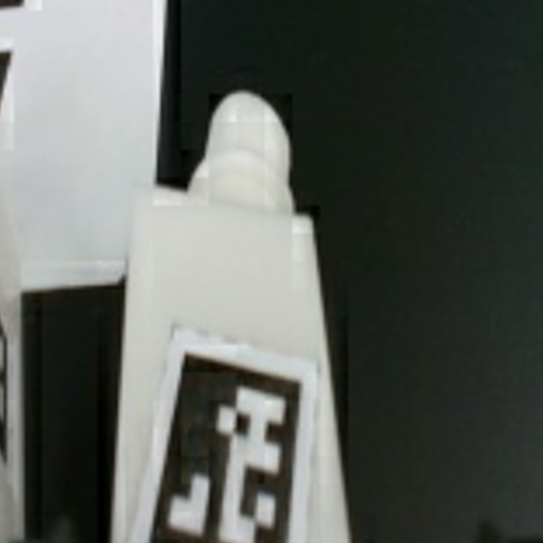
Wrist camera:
The depth of the spot at pixel (196, 88) is 170 millimeters.
The depth of the spot at pixel (245, 60) is 175 millimeters.
The depth of the spot at pixel (321, 95) is 169 millimeters.
The depth of the spot at pixel (422, 388) is 129 millimeters.
The depth of the spot at pixel (370, 92) is 169 millimeters.
The depth of the spot at pixel (384, 489) is 119 millimeters.
The spot at pixel (370, 506) sits 117 millimeters from the camera.
